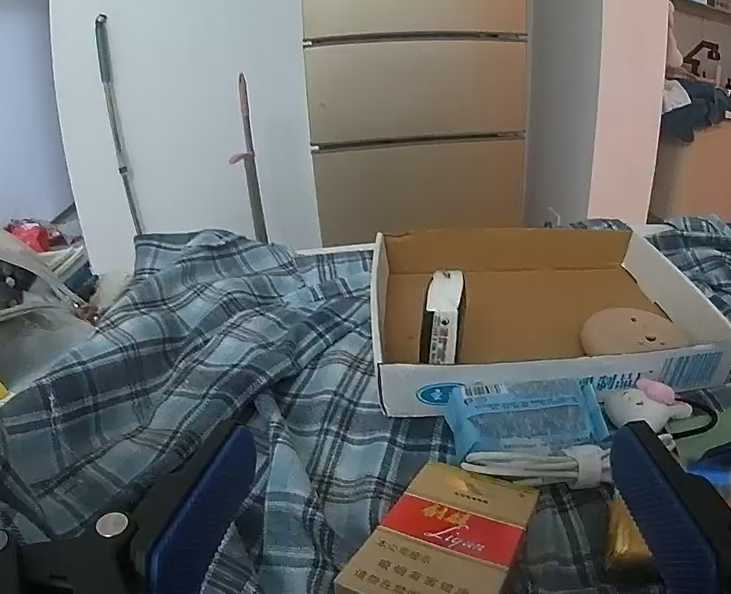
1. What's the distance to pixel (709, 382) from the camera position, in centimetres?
25.4
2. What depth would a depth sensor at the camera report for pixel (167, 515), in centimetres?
7.5
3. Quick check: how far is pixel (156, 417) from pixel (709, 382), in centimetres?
35.2
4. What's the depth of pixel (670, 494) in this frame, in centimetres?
7.1
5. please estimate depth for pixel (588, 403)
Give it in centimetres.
23.3
